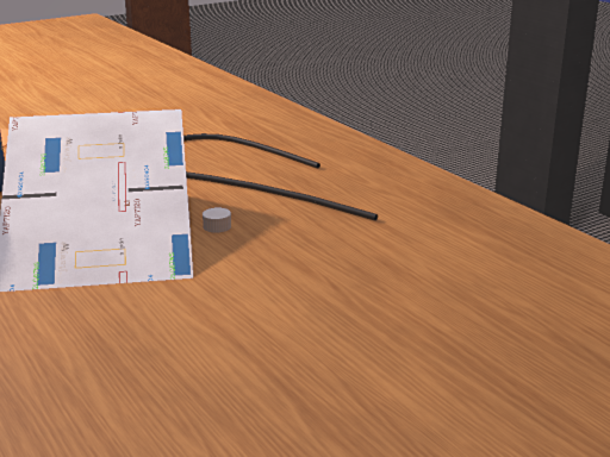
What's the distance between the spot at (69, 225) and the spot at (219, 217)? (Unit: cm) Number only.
11
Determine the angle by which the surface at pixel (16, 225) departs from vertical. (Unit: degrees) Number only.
63
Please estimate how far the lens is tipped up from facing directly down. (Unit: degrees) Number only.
65
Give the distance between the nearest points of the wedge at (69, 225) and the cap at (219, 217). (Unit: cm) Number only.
1
